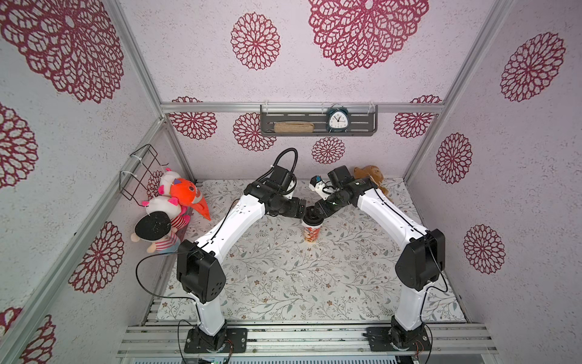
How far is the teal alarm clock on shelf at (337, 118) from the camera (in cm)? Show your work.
Edge pixels: (337, 103), (337, 132)
True span ≈ 12.5 cm
Span in pixels = 132 − 103 = 29 px
Focal length ≈ 230 px
Distance = focal length × true span / span in pixels = 230 × 12.5 / 29 = 99.1 cm
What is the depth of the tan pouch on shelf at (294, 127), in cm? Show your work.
Edge pixels: (273, 127), (314, 127)
True span ≈ 16.7 cm
Span in pixels = 314 − 273 = 41 px
Distance = focal length × true span / span in pixels = 230 × 16.7 / 41 = 93.7 cm
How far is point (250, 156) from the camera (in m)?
1.170
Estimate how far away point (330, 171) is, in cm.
72.5
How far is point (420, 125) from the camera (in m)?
1.042
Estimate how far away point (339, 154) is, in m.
1.173
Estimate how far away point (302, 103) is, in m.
0.946
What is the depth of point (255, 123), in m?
1.023
